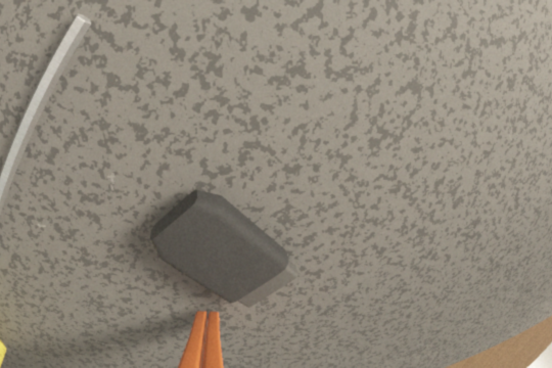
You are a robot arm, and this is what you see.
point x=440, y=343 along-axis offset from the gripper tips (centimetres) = 3
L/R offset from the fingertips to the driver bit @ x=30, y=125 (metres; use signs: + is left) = 0.04
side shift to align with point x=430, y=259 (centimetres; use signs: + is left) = -8
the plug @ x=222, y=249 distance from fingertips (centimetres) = 4
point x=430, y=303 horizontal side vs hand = right
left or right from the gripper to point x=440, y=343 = right
